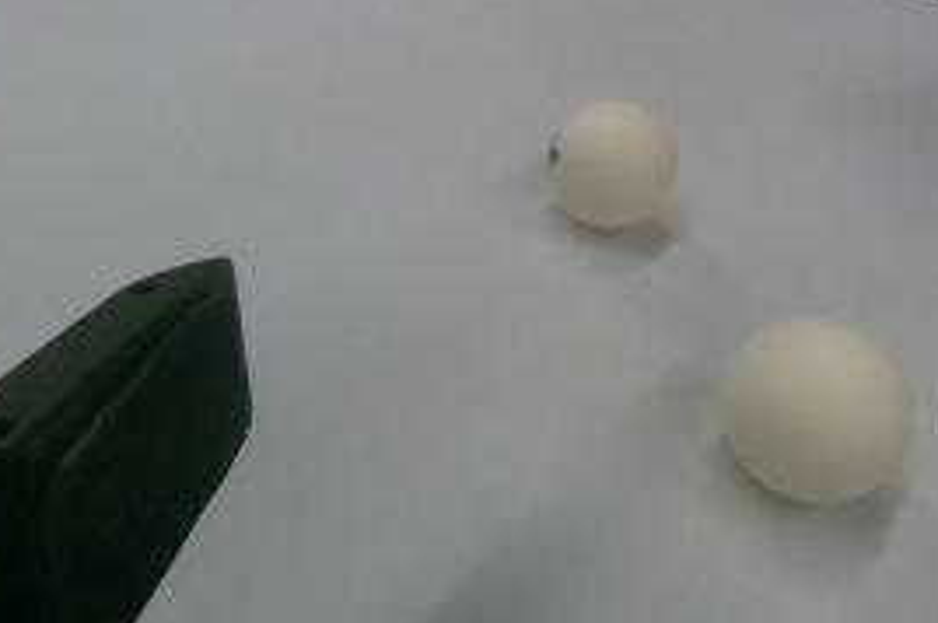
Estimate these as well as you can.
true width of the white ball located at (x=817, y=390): 3.8 cm.
